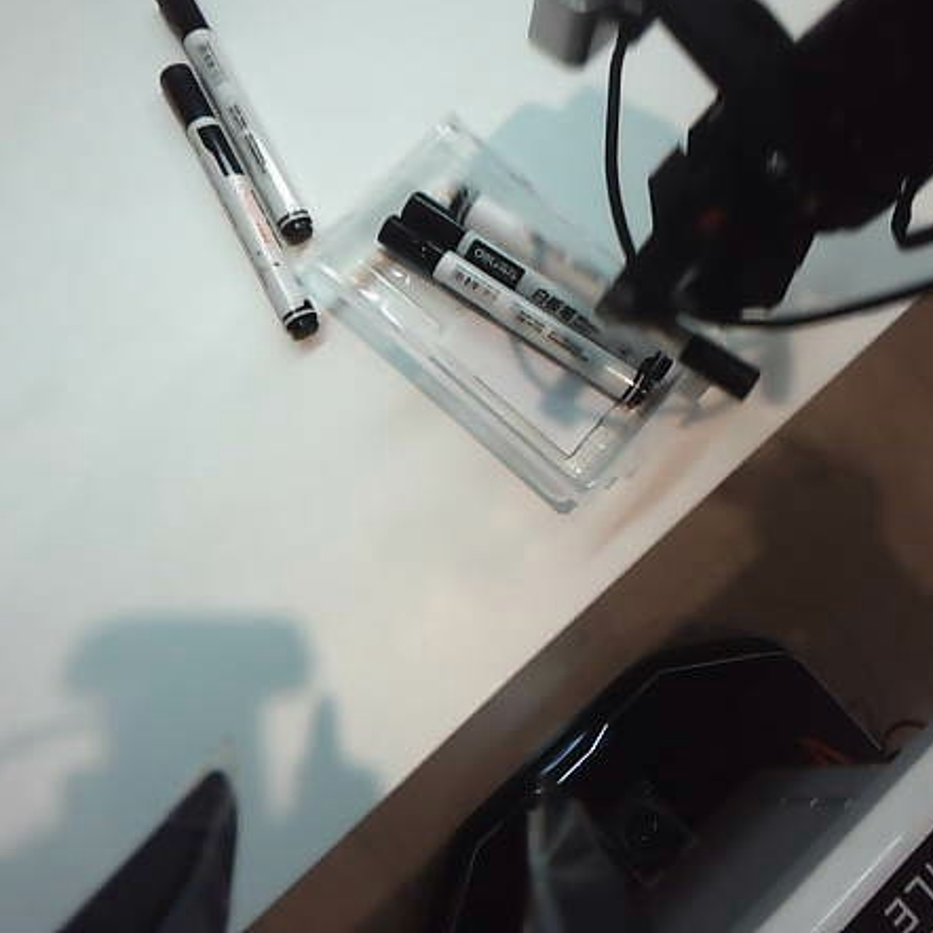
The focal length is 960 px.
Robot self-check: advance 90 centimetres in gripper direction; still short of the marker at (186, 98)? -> No
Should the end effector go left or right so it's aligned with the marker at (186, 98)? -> For the marker at (186, 98), it's left.
